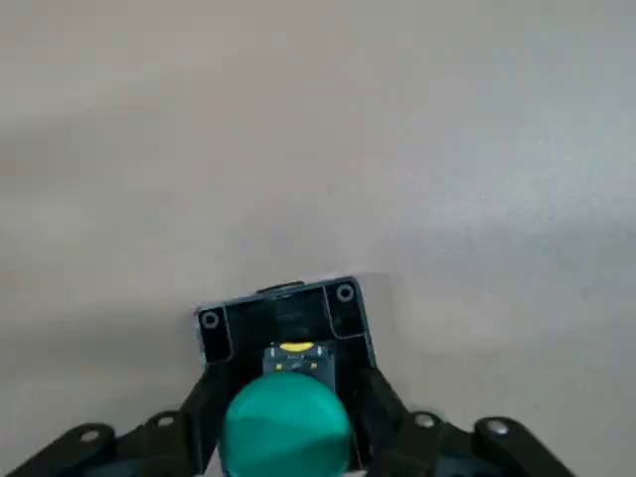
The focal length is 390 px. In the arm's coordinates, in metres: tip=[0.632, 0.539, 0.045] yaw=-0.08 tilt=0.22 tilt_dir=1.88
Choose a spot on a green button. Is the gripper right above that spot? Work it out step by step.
Green button: pixel (285, 427)
Going straight down, the gripper lands at: (298, 374)
Offset right in the picture ~ 0.001 m
Offset up in the picture ~ -0.008 m
Picture right, in the arm's axes = (cos(yaw), sin(yaw)) = (cos(-0.08), sin(-0.08)) = (0.997, -0.080)
Picture up, in the arm's axes = (-sin(yaw), cos(yaw)) = (0.080, 0.997)
Move = offset right * picture right + offset up * picture up = 0.001 * (0.997, -0.080) + (-0.008) * (0.080, 0.997) = (0.000, -0.008) m
New position = tip + move = (0.632, 0.539) + (0.000, -0.008) = (0.632, 0.531) m
Length of the move = sqrt(0.000**2 + (-0.008)**2) = 0.008 m
Lined up (within 0.02 m)? 0.008 < 0.02, so yes
